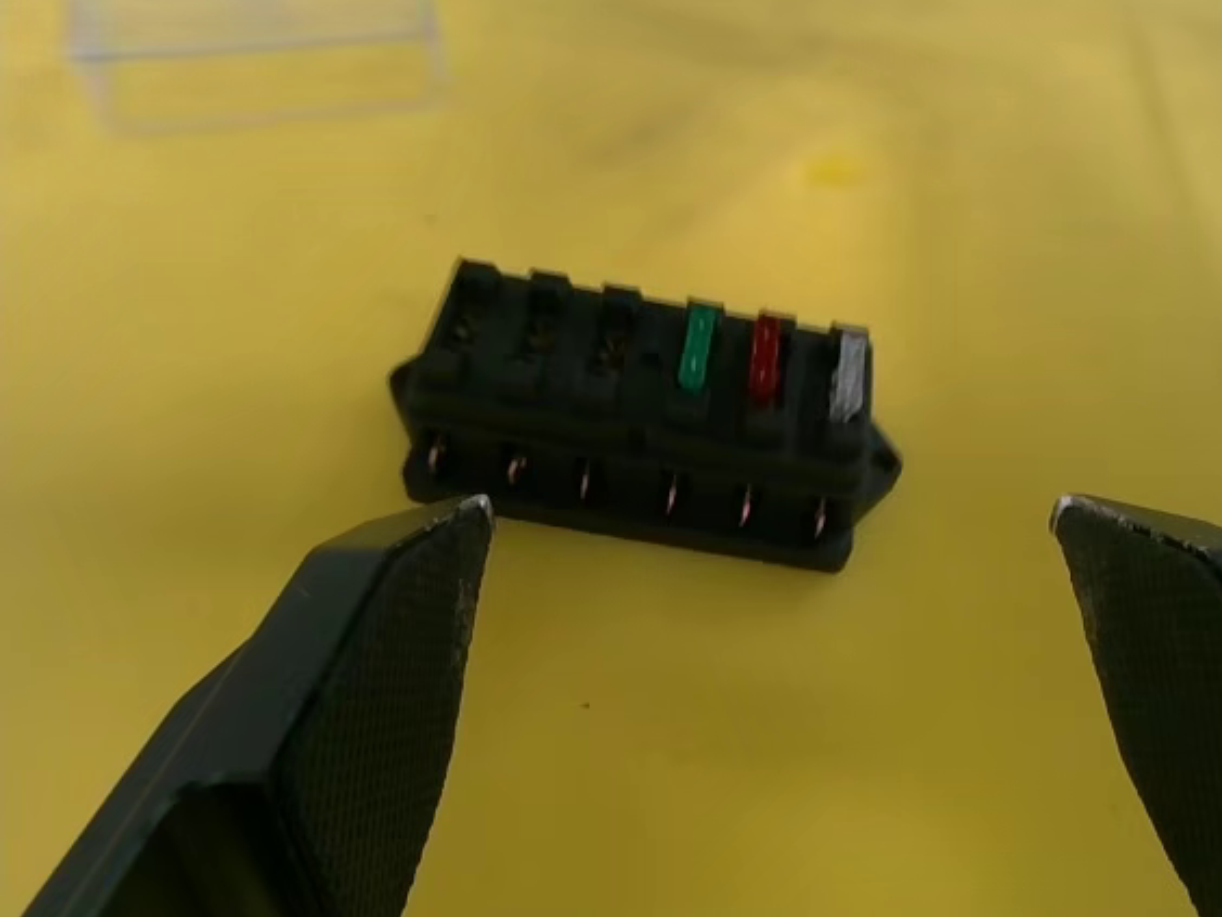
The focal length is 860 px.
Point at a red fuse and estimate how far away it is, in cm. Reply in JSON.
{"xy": [763, 382], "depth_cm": 15.3}
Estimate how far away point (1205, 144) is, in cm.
26.3
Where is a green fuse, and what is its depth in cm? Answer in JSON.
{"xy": [700, 315], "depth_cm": 15.9}
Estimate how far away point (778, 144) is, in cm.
24.1
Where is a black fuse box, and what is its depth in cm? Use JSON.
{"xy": [614, 412], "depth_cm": 15.4}
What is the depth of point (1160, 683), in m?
0.080
